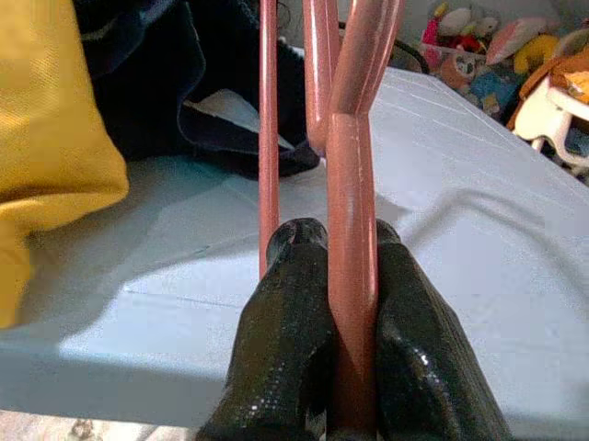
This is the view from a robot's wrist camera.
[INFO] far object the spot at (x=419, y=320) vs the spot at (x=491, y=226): the spot at (x=491, y=226)
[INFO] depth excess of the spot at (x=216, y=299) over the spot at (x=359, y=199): 3.5 inches
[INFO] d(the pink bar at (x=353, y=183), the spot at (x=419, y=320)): 1.0 inches
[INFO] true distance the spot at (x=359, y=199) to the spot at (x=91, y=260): 5.3 inches
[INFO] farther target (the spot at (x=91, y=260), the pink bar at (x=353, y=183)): the spot at (x=91, y=260)
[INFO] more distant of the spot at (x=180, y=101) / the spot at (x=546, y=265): the spot at (x=546, y=265)
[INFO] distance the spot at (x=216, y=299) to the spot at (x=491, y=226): 7.9 inches
